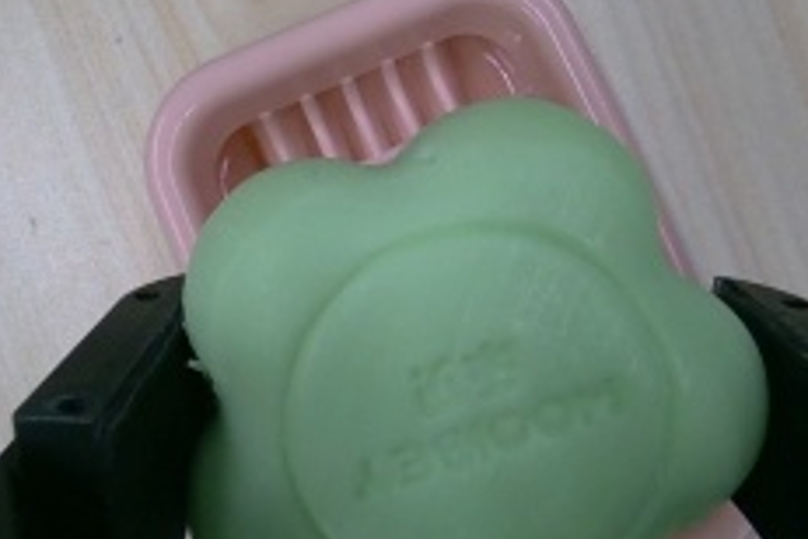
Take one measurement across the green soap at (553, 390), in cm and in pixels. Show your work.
True size ≈ 5.6 cm
Edges: (221, 401), (763, 384)
Size in the image = sqrt((763 - 221)^2 + (401 - 384)^2) = 542 px
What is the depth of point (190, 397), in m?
0.080
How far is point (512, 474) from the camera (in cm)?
6.9
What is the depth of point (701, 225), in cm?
16.8
